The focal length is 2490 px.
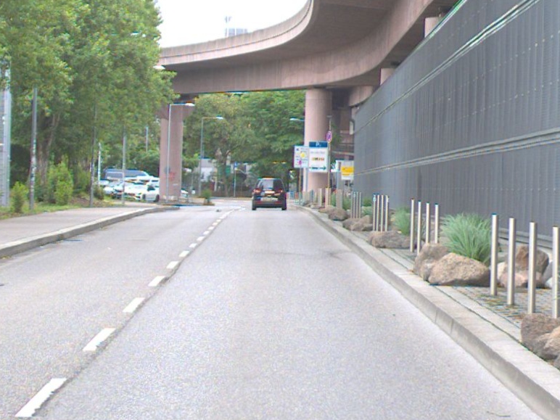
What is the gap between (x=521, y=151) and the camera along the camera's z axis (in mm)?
51882

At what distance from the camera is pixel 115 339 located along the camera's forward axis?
2384 cm

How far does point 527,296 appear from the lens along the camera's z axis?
1006 inches

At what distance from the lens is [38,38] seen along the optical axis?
72129mm

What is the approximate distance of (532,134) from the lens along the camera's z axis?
162 ft

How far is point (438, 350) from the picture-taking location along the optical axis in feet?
72.5
